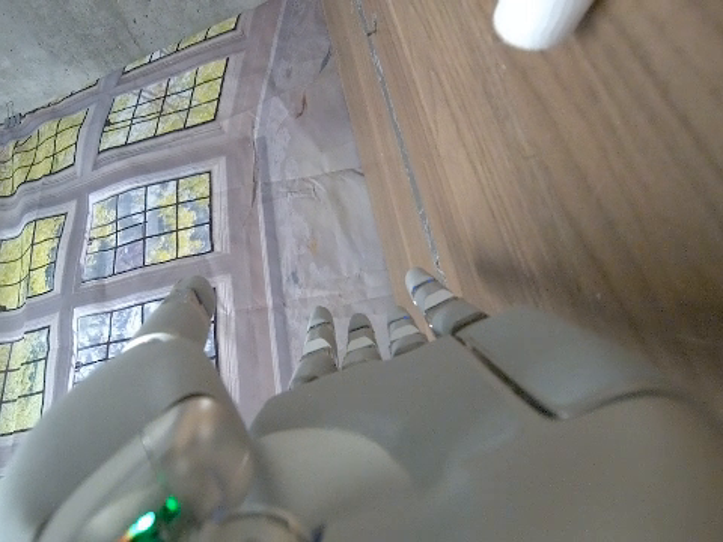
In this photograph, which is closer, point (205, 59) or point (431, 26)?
point (431, 26)

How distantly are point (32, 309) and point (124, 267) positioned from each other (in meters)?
0.212

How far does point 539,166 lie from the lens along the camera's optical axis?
0.492ft

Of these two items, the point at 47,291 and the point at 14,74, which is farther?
the point at 14,74

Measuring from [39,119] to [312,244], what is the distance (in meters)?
0.833

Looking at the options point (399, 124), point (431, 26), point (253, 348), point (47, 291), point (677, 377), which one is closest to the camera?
point (677, 377)

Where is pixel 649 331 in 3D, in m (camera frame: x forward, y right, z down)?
(0.116, 0.084, 0.017)

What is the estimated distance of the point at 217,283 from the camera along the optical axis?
1.806 ft

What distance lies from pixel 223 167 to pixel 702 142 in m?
0.662

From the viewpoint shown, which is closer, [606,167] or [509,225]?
[606,167]

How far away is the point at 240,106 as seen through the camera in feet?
2.242

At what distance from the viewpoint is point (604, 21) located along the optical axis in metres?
0.110

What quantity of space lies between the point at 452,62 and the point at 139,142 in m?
0.722

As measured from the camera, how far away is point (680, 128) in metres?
0.097

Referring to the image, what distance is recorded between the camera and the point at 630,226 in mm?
115

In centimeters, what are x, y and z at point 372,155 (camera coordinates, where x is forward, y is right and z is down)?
(50.6, 1.3, -15.5)

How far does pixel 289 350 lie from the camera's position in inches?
20.55

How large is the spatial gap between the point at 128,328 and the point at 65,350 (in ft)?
0.429

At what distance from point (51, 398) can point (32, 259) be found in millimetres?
288

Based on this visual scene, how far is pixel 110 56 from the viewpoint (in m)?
0.877

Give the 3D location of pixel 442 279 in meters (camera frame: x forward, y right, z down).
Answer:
(0.300, 0.066, 0.007)

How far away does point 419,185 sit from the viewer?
0.312 meters

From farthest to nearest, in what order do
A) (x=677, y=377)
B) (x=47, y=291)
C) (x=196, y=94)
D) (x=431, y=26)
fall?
(x=196, y=94) → (x=47, y=291) → (x=431, y=26) → (x=677, y=377)
